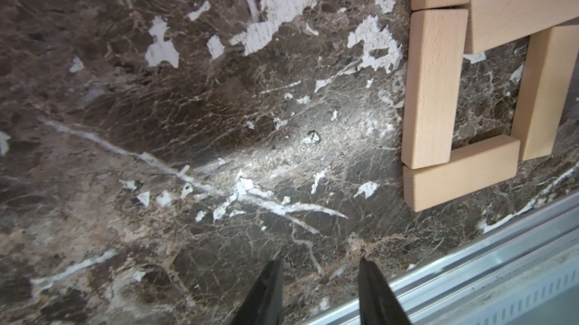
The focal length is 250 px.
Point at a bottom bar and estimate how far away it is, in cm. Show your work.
Position in the image: (462, 176)
Edge pixels: (455, 149), (469, 193)
Size in pixels = √((469 − 455)² + (193 − 149)²) = 46 px
Actual size ≈ 3.3 cm
Distance from the camera = focal length × actual size ÷ size in pixels = 250 × 3.3 ÷ 46 = 17.9 cm
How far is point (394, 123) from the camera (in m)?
0.168
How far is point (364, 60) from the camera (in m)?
0.149
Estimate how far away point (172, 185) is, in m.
0.140
